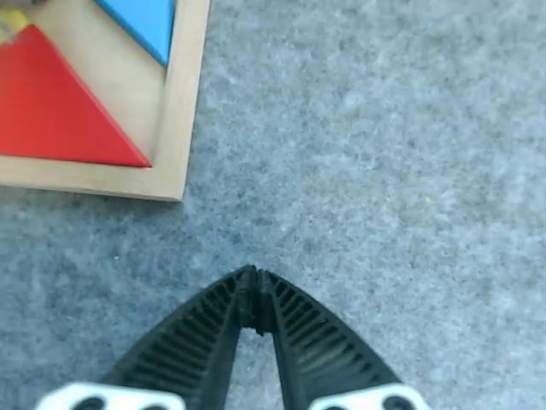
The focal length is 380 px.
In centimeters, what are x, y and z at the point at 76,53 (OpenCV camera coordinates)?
(-7.7, -5.6, 14.4)

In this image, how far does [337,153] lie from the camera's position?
14.3cm

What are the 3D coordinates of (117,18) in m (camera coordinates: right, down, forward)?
(-0.062, -0.069, 0.142)

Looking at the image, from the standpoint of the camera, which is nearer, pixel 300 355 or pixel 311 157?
pixel 300 355

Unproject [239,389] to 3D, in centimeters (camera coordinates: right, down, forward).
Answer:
(-1.5, 6.2, 13.0)

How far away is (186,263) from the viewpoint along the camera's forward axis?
0.14 metres

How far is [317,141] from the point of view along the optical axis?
0.472 feet

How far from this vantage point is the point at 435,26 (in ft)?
0.50

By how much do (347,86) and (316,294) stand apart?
79mm

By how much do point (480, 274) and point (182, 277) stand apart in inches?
4.20

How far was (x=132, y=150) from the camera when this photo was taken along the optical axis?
131 millimetres

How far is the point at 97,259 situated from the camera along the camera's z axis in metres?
0.14

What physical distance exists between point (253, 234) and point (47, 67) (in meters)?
0.09

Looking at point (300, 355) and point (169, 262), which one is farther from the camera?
point (169, 262)

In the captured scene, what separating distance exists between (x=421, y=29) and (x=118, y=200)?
0.13m

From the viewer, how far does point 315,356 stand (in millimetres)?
86

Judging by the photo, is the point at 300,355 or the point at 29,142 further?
the point at 29,142

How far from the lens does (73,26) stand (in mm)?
145

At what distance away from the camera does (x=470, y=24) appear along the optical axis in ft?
0.50

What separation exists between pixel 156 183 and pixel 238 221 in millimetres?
31

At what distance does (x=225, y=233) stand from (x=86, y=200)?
51 mm
